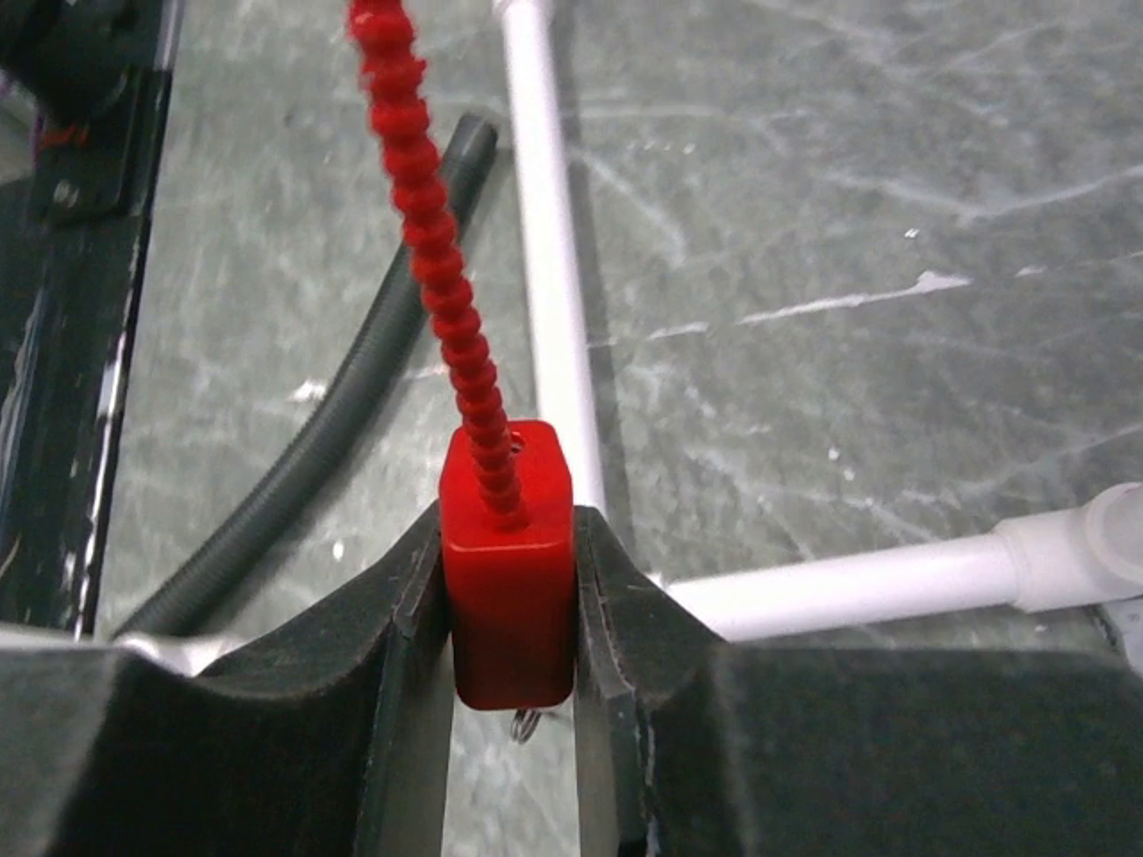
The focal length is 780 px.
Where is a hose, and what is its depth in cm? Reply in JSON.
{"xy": [174, 615], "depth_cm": 35.1}
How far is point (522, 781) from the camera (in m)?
0.312
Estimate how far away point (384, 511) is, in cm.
36.7
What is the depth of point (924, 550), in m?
0.283
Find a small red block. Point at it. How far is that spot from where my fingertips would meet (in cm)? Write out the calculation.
Where the fingertips would meet: pixel (517, 522), depth ≈ 14.9 cm
Small red block: pixel (509, 566), depth ≈ 10.6 cm
Forward = object depth - fingertip depth = 10.6 - 14.9 = -4.3 cm
Right of the fingertips ≈ 0.1 cm
Down from the fingertips ≈ 0.1 cm
Straight-line distance = √(forward² + right² + down²) = √((-4.3)² + 0.1² + 0.1²) = 4.3 cm
